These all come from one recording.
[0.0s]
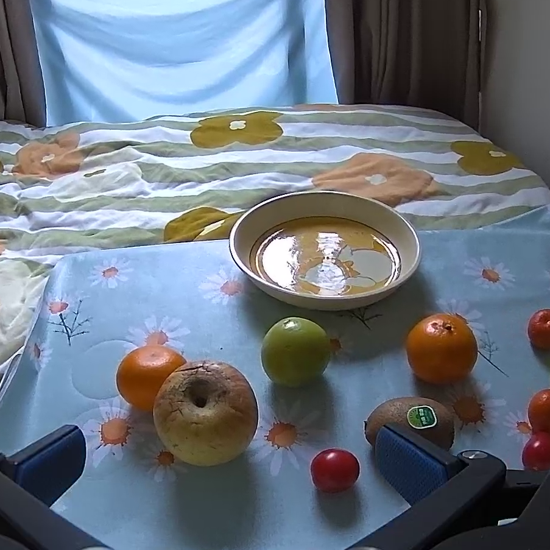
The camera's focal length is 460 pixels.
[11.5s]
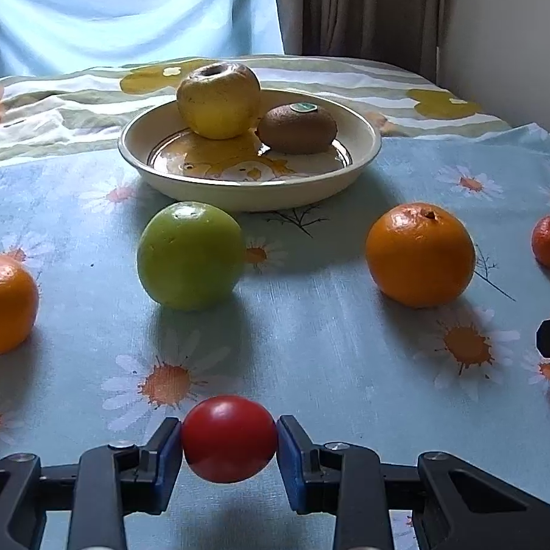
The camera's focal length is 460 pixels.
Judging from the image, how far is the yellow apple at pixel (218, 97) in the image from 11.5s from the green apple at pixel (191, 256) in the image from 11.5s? 186 mm
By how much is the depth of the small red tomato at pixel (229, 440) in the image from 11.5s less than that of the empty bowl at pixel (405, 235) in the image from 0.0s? 321 mm
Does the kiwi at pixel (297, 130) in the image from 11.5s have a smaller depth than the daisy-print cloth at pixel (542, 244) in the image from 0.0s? yes
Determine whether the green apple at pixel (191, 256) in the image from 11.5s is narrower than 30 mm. no
